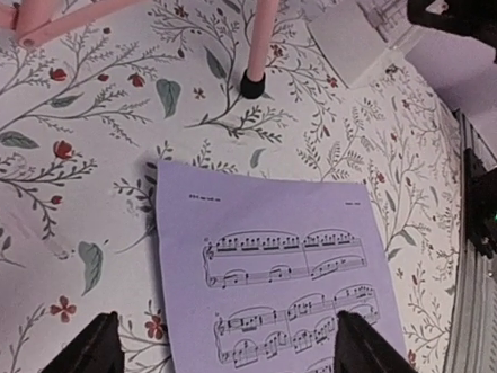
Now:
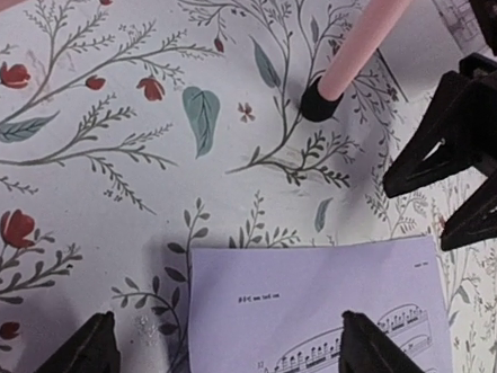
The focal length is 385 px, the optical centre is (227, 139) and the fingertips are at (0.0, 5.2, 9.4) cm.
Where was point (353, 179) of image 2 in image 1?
[285, 138]
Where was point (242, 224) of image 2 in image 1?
[194, 157]
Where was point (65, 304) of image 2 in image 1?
[87, 189]
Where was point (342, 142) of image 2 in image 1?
[276, 113]
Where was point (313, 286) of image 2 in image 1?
[248, 200]
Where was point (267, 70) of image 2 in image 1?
[216, 67]
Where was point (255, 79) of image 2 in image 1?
[206, 73]
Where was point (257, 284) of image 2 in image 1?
[203, 190]
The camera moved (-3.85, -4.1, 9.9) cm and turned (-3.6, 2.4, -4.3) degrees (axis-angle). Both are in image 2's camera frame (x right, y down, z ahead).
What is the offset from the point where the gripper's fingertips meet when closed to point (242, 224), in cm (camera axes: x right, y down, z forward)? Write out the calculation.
In image 1: (194, 157)
Lens distortion: small
Without the rotation = (194, 157) rotated by (3.6, -2.4, 4.3) degrees = (177, 130)
Shift in y = 130 − 224 = -94 px
Pixels from centre = 130 − 139 = -9 px
Depth = (focal length × move down − pixels from centre × move ahead) ÷ shift = (385 × (-4.1) − (-9) × 9.9) ÷ (-94) = (-1578.5 − (-89.1)) ÷ (-94) = -1489.4 ÷ (-94) = 15.8 cm
Right of the camera = (x − centre x) × depth ÷ focal length = (242 − 227) × 15.8 ÷ 385 = 0.6 cm
Down from the camera = (y − centre y) × depth ÷ focal length = (224 − 139) × 15.8 ÷ 385 = 3.5 cm
From the fingertips = (right, down, depth) − fingertips = (0.6, 3.5, 15.8) − (0.0, 5.2, 9.4) = (0.6, -1.7, 6.4) cm
Would the fingertips close on that exact spot? no
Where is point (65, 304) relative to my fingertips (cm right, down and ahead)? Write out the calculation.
In image 1: (87, 189)
Lens distortion: too large to triangulate
Estimated depth ≈ 10.1 cm
Right of the camera ≈ -4.8 cm
Down from the camera ≈ 5.0 cm
From the fingertips = (right, down, depth) − fingertips = (-4.8, 5.0, 10.1) − (0.0, 5.2, 9.4) = (-4.8, -0.2, 0.7) cm
Would the fingertips close on that exact spot? maybe
